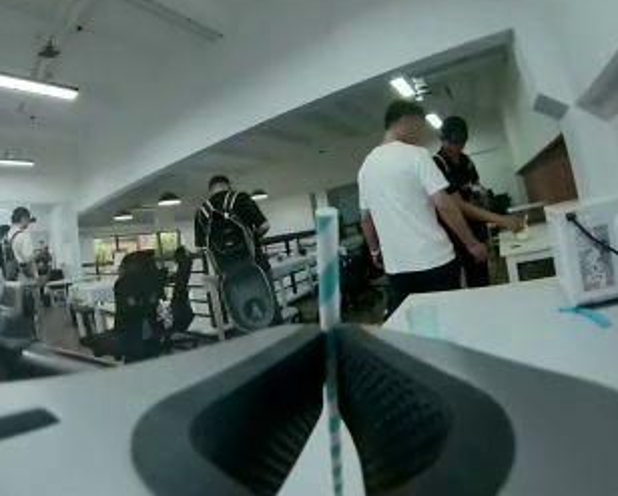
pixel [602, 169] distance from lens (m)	1.21
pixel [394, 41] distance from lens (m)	1.87
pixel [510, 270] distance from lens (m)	1.45
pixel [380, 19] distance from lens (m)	1.89
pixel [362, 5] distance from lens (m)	1.94
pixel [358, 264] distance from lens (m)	3.63
